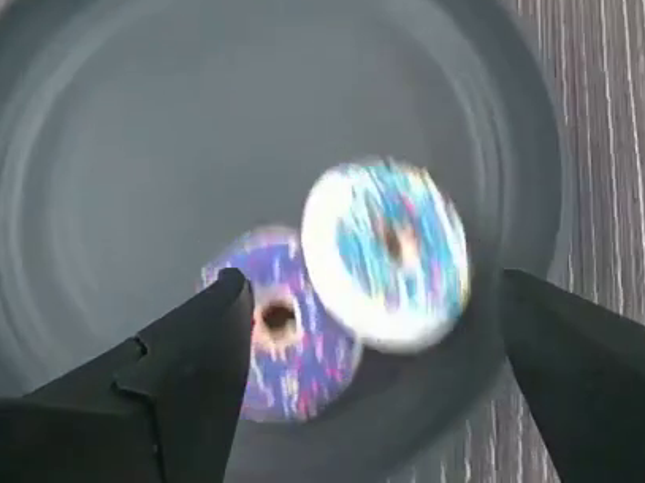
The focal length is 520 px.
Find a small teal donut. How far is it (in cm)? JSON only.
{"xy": [384, 244], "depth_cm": 13.1}
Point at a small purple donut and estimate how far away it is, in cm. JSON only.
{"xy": [306, 353], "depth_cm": 13.6}
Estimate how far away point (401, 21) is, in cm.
16.9
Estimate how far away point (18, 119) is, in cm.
17.3
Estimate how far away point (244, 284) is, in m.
0.101
